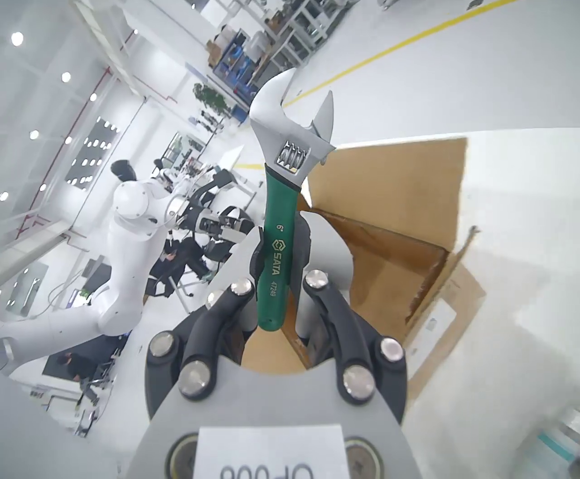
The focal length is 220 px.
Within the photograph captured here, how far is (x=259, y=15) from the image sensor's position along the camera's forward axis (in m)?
4.227

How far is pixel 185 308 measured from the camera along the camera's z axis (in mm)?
2863

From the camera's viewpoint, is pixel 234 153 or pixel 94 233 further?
pixel 94 233

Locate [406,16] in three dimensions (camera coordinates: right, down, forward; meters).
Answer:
(1.352, -2.320, 2.144)

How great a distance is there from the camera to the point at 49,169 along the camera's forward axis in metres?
5.606

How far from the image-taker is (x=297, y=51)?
4.378m

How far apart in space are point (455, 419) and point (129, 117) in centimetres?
852.8

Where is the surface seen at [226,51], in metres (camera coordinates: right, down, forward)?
(-1.263, -3.966, 4.670)

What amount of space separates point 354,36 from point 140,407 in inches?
228.36

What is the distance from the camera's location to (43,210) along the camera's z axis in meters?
5.777

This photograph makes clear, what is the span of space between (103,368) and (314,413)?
6282mm

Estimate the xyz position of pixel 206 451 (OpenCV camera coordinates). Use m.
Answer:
(-0.016, 0.047, 0.042)

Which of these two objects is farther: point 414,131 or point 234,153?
point 234,153

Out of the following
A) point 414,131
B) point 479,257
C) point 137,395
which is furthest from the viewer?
point 137,395

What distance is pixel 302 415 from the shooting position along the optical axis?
50 mm

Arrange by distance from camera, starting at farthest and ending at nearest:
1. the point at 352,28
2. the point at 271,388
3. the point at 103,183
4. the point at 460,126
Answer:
the point at 103,183
the point at 352,28
the point at 460,126
the point at 271,388

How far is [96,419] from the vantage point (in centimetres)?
362.0

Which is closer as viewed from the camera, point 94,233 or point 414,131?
point 414,131

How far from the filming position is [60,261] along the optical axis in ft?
19.446

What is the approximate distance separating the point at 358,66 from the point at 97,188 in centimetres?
749.8

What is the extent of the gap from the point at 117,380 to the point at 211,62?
22.323 ft

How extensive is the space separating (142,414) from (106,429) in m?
1.609

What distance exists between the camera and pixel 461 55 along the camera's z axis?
1.356 m
